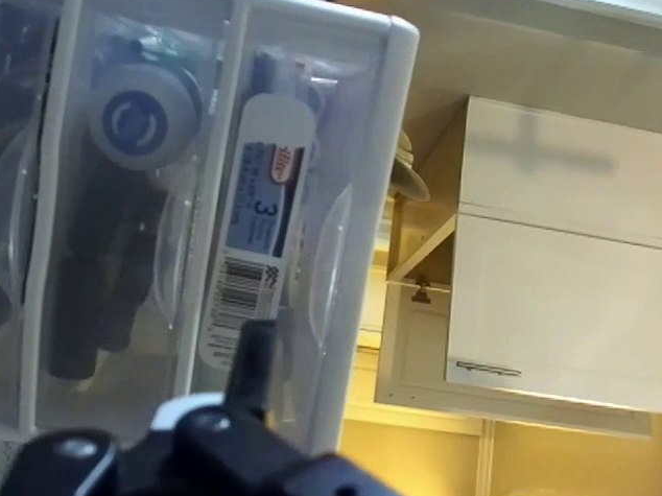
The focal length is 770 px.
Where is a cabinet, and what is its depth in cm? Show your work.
Pixel: (638, 306)
Edges: (597, 412), (628, 128)
Size in pixels = √((628 - 597)² + (412 - 128)²) = 286 px
Physical size ≈ 71.6 cm
Distance from the camera = focal length × physical size / size in pixels = 770 × 71.6 / 286 = 192.8 cm
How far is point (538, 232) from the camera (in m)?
1.859
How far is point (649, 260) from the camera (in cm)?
188.1
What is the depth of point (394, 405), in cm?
249.9
